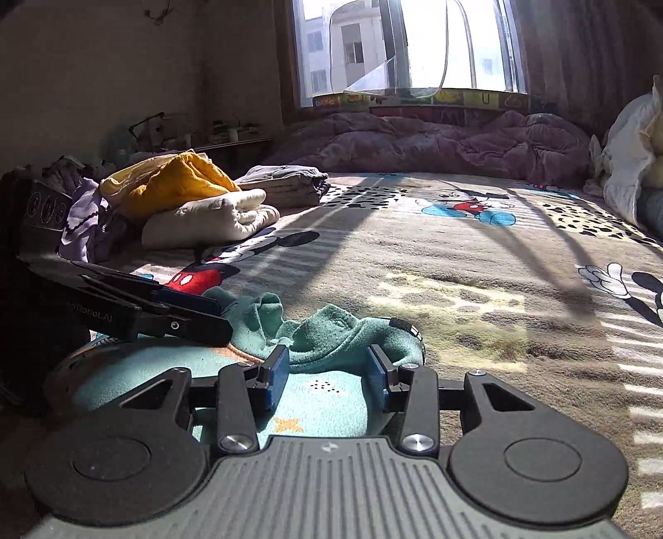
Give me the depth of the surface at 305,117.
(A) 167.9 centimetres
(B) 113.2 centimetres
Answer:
A
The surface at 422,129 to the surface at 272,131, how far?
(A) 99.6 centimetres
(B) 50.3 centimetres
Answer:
A
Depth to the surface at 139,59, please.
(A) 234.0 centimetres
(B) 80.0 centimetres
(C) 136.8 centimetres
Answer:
C
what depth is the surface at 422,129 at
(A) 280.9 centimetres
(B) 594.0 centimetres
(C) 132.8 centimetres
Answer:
C
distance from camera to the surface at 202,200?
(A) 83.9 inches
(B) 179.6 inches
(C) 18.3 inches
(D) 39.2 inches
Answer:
C
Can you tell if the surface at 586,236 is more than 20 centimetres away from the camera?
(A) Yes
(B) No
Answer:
A
